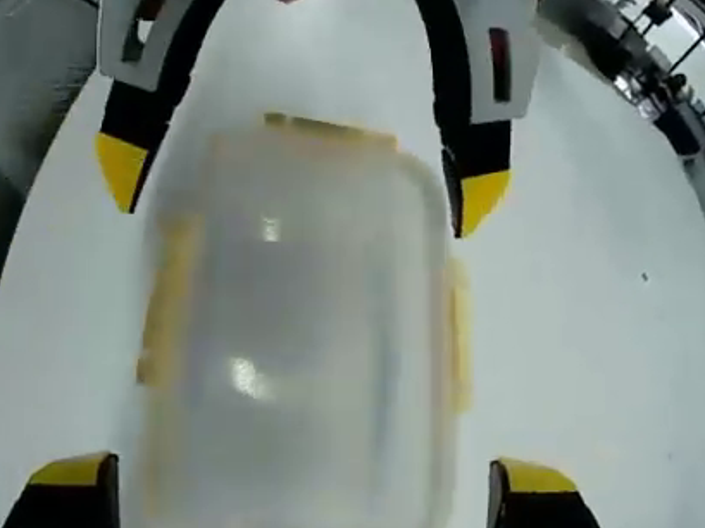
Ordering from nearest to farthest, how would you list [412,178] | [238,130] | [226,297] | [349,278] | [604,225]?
[226,297], [349,278], [238,130], [412,178], [604,225]

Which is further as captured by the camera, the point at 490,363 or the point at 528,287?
the point at 528,287

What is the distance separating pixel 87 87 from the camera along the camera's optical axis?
21.9 cm

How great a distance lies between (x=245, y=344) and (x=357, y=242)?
90 millimetres

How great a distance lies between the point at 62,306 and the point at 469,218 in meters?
0.21

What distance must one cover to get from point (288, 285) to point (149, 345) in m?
0.08

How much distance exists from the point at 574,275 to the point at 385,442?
0.728ft

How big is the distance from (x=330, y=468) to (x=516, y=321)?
158mm

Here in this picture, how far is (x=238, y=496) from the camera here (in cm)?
14.5

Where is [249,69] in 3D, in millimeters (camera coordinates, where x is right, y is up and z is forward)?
(-79, 164, 265)

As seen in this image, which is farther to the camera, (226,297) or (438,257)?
(438,257)

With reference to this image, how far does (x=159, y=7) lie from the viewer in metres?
0.07

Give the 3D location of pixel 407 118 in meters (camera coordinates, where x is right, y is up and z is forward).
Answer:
(0.049, 0.122, 0.288)

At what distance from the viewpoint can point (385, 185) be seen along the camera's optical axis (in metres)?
0.25

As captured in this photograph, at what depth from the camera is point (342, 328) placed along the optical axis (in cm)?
19.7

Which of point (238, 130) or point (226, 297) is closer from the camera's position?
point (226, 297)

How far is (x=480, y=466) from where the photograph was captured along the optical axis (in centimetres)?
18.7

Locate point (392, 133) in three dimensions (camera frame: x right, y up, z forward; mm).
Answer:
(33, 101, 273)

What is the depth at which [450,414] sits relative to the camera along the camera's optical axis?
19.5 cm

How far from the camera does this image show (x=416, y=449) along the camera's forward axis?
7.14 inches

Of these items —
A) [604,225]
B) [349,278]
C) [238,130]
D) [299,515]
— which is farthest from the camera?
[604,225]

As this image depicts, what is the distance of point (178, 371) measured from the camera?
162 mm

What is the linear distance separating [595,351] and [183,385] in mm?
308
